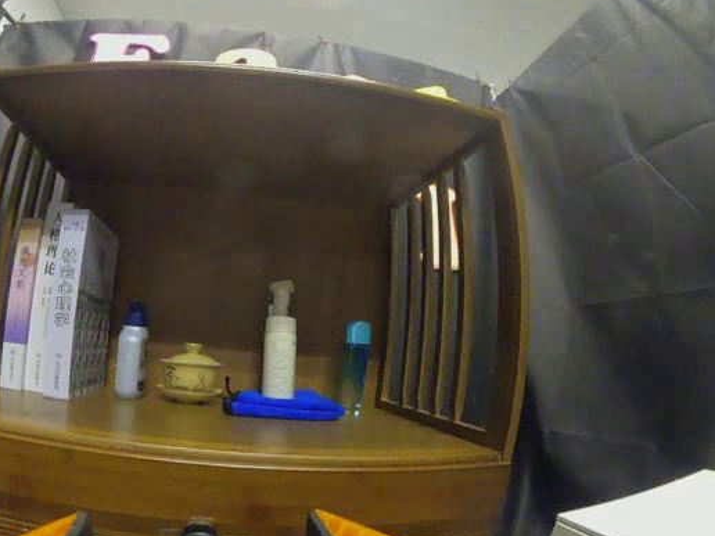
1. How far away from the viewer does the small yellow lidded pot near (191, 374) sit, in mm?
~526 mm
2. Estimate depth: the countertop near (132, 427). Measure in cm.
~34.2 cm
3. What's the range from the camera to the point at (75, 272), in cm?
~44.6 cm
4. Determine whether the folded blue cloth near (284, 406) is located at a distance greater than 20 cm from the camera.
Yes
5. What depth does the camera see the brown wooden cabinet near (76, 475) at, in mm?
~254 mm
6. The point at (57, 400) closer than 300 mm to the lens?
No
